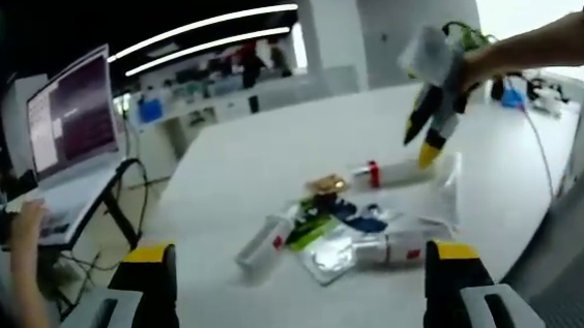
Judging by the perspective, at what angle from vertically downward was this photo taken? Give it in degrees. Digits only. 65
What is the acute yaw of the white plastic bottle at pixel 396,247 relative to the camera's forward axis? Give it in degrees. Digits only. 71
